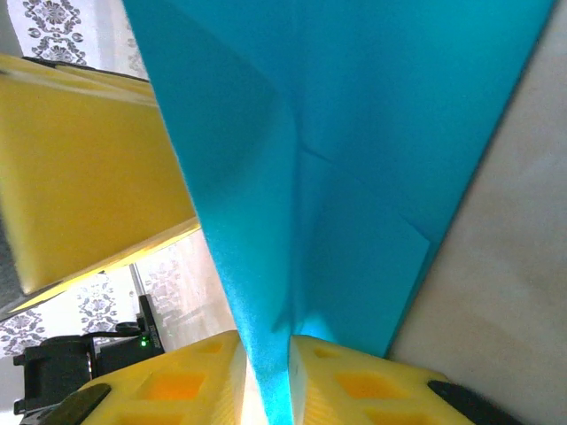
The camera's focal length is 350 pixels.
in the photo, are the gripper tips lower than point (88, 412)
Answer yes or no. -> no
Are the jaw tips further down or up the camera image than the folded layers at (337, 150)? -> down
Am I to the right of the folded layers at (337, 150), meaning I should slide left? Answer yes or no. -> no
